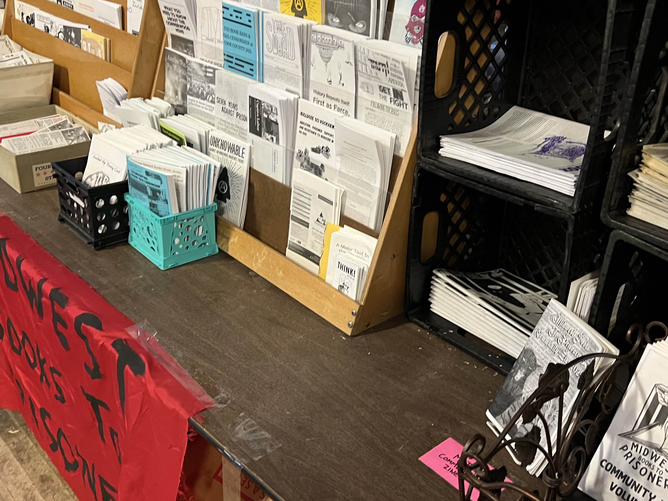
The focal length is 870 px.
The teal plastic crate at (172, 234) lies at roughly 5 ft from the camera.
